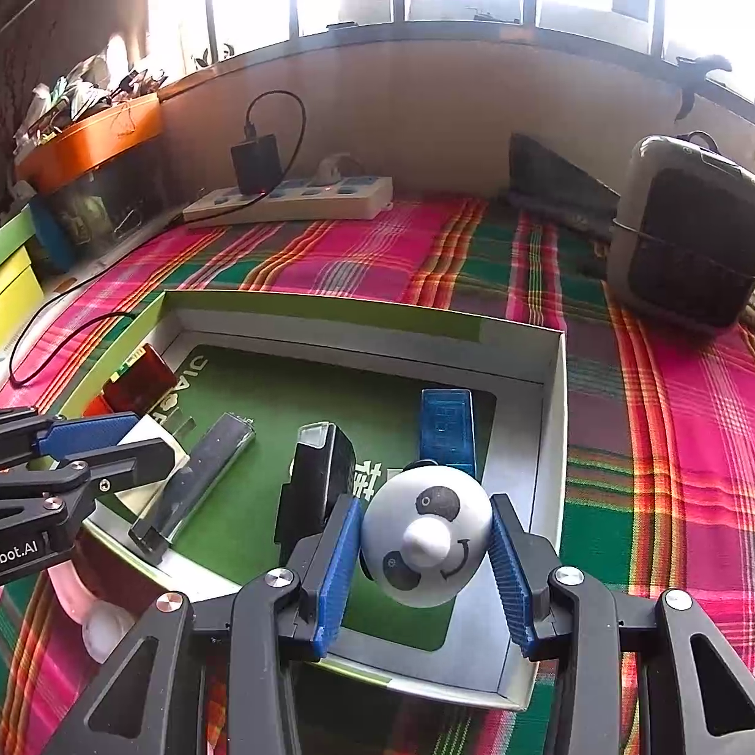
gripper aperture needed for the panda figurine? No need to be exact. 4 cm.
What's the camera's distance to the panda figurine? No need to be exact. 10 cm.
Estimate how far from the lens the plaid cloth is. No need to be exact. 15 cm.
